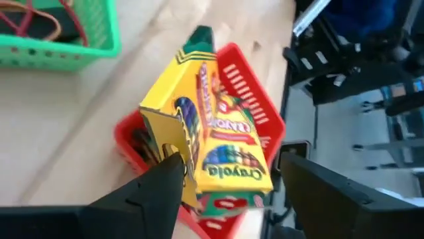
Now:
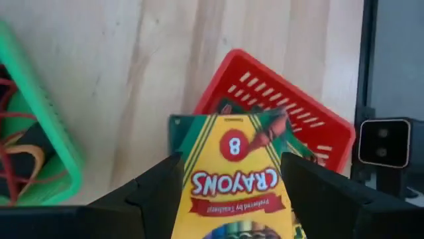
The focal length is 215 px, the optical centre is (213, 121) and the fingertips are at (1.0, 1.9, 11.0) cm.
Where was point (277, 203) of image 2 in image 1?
[252, 141]
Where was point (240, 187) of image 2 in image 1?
[229, 127]
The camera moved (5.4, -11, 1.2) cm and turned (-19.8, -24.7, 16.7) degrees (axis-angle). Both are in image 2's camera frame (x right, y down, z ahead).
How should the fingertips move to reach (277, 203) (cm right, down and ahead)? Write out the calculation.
Same point in image 1: (252, 141)
Lens distortion: small
Corrected for the turn = (252, 141) rotated by (19.8, 24.7, -16.7) degrees = (360, 30)
Disparity in y = 30 - 203 = -173 px
Pixels from centre = 30 - 121 = -91 px
Depth = (focal length × move down - pixels from centre × move ahead) / disparity = (215 × (-11) - (-91) × 1.2) / (-173) = (-2365 - (-109.2)) / (-173) = -2255.8 / (-173) = 13.0 cm
Right of the camera = (x - centre x) × depth / focal length = (277 - 213) × 13.0 / 215 = 3.9 cm
Down from the camera = (y - centre y) × depth / focal length = (203 - 121) × 13.0 / 215 = 5.0 cm
From the fingertips = (right, down, depth) - fingertips = (3.9, 5.0, 13.0) - (1.0, 1.9, 11.0) = (2.9, 3.1, 2.0) cm
Between the fingers? no
